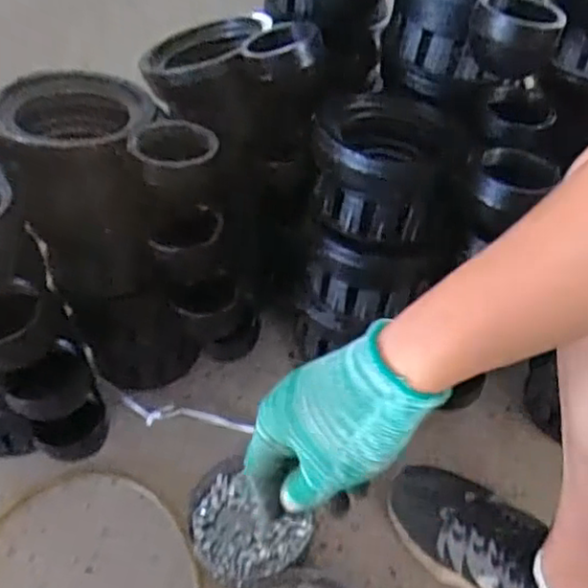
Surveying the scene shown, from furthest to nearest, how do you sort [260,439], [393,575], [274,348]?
[274,348]
[393,575]
[260,439]

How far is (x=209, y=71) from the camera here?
65.3 cm

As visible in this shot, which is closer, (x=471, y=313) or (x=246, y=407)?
(x=471, y=313)

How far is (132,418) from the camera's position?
790mm

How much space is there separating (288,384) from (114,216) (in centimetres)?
31.4

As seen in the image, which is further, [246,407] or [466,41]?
[246,407]

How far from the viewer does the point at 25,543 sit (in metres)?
0.697

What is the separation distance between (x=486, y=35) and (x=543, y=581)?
473 millimetres

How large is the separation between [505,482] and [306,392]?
48.1 centimetres

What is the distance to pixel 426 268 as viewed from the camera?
0.621 m

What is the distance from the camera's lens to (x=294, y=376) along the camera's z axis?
0.385m

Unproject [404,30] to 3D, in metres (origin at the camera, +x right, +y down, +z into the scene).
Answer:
(0.108, -0.257, 0.633)

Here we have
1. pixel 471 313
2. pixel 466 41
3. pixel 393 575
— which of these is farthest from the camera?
pixel 393 575

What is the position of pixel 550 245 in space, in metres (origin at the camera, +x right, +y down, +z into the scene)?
(0.124, -0.023, 0.309)

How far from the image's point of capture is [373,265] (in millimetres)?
612

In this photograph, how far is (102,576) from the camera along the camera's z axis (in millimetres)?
675

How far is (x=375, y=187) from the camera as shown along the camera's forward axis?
58.2cm

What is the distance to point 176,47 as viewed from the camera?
2.426ft

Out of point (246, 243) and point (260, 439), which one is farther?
point (246, 243)

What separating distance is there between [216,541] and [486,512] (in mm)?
280

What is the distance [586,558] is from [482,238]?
289 mm

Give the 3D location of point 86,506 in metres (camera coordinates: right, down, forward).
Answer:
(-0.222, 0.229, 0.722)

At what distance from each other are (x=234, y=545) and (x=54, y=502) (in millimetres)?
204
